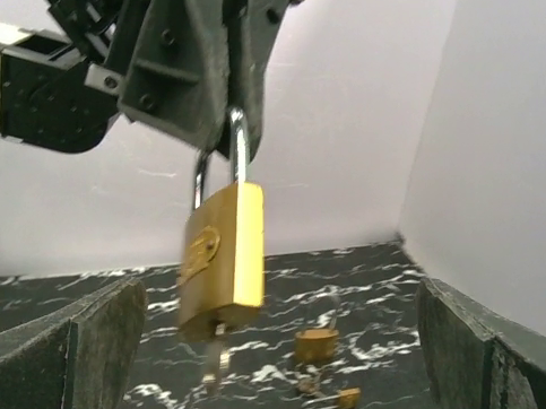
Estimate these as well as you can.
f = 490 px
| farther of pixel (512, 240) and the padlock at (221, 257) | Pixel (512, 240) |
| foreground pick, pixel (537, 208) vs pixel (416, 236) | Pixel (537, 208) |
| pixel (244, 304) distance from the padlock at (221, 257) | 0.017 m |
